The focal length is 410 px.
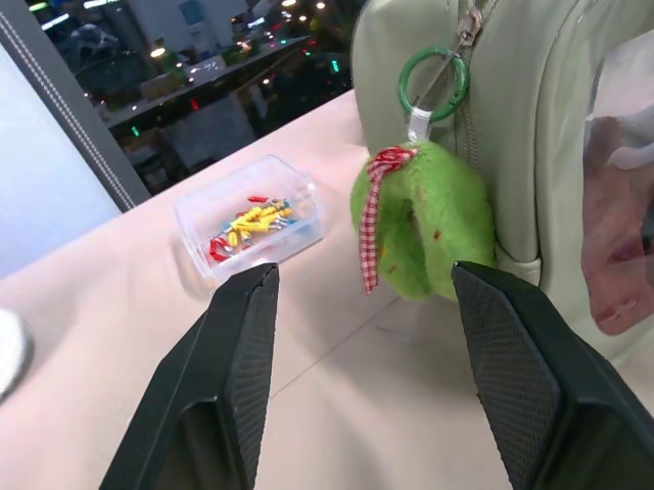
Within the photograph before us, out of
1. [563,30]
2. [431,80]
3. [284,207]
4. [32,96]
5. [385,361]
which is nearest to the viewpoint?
[563,30]

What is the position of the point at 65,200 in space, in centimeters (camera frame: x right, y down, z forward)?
(-43.6, -7.3, 67.2)

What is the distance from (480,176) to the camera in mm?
137

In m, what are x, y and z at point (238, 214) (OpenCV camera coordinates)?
(-0.083, -0.028, 0.387)

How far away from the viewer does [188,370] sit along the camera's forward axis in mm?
63

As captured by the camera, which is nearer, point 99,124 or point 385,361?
point 385,361

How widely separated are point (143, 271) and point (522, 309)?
0.382 meters

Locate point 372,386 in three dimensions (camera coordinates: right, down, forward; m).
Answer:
(0.023, 0.071, 0.200)

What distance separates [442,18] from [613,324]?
12.8cm

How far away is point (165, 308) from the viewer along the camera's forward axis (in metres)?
0.327

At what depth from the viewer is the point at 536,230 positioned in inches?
4.95

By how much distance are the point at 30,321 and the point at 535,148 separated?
1.457ft

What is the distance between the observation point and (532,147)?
0.116 meters

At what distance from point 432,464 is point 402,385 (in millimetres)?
42

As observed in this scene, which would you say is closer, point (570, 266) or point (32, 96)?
point (570, 266)

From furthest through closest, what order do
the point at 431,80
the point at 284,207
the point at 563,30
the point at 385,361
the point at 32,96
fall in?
the point at 32,96
the point at 284,207
the point at 385,361
the point at 431,80
the point at 563,30

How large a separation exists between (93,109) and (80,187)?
13.2 centimetres

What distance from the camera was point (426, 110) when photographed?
147 millimetres

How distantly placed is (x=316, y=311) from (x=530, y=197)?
16.8cm

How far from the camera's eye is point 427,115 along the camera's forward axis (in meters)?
0.142

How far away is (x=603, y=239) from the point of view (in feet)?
0.453

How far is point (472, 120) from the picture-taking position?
134 millimetres
